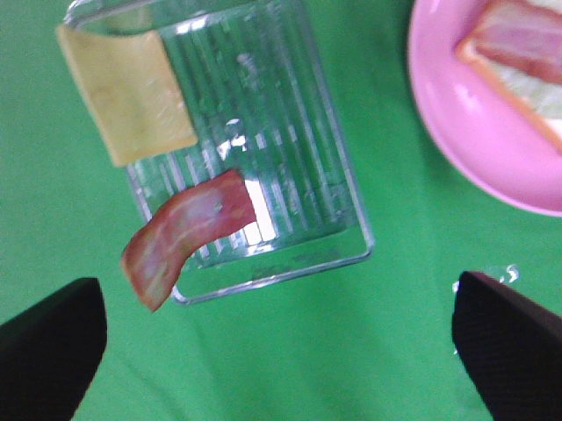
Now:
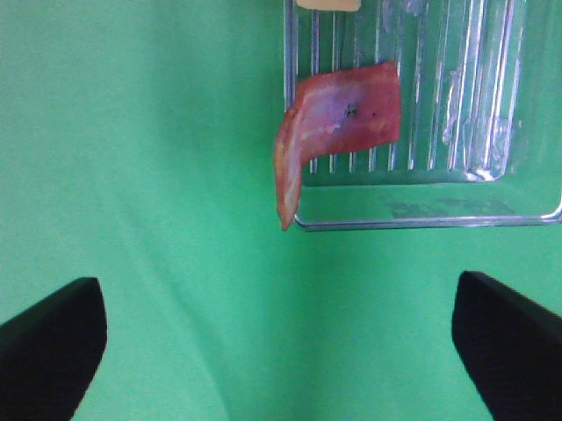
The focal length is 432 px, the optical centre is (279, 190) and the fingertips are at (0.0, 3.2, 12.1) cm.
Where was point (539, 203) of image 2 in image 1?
[356, 246]
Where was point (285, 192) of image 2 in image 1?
[146, 286]
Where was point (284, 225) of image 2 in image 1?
[152, 308]
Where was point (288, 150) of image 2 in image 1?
[141, 259]
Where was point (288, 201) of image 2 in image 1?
[152, 291]
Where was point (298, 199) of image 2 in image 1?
[172, 285]
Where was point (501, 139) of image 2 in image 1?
[337, 200]
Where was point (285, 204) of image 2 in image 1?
[148, 295]
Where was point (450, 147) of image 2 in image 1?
[300, 215]
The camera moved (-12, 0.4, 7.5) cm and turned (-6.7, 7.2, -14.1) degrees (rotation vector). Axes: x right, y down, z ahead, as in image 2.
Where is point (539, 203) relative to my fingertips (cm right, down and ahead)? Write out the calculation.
Match in image 1: (356, 246)
Lens distortion: small
Without the rotation = (356, 246) rotated by (6.7, -7.2, 14.1) degrees = (292, 205)
Shift in x = 292 − 539 = -247 px
Pixels from centre = 292 − 279 = 13 px
Depth = (focal length × move right − pixels from centre × move ahead) ÷ shift = (432 × (-12) − 13 × 7.5) ÷ (-247) = (-5184 − 97.5) ÷ (-247) = -5281.5 ÷ (-247) = 21.4 cm
Right of the camera ≈ 12.7 cm
Down from the camera ≈ 0.6 cm
From the fingertips = (right, down, depth) − fingertips = (12.7, 0.6, 21.4) − (0.0, 3.2, 12.1) = (12.7, -2.6, 9.3) cm
Between the fingers? no
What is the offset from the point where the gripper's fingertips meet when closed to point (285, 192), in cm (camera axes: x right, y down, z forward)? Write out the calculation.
Match in image 1: (146, 286)
Lens distortion: small
Without the rotation = (146, 286) rotated by (6.7, -7.2, 14.1) degrees = (73, 195)
Shift in x = 73 − 285 = -212 px
Pixels from centre = 73 − 279 = -206 px
Depth = (focal length × move right − pixels from centre × move ahead) ÷ shift = (432 × (-12) − (-206) × 7.5) ÷ (-212) = (-5184 − (-1545)) ÷ (-212) = -3639 ÷ (-212) = 17.2 cm
Right of the camera = (x − centre x) × depth ÷ focal length = (285 − 279) × 17.2 ÷ 432 = 0.2 cm
Down from the camera = (y − centre y) × depth ÷ focal length = (192 − 190) × 17.2 ÷ 432 = 0.1 cm
From the fingertips = (right, down, depth) − fingertips = (0.2, 0.1, 17.2) − (0.0, 3.2, 12.1) = (0.2, -3.1, 5.1) cm
Between the fingers? no
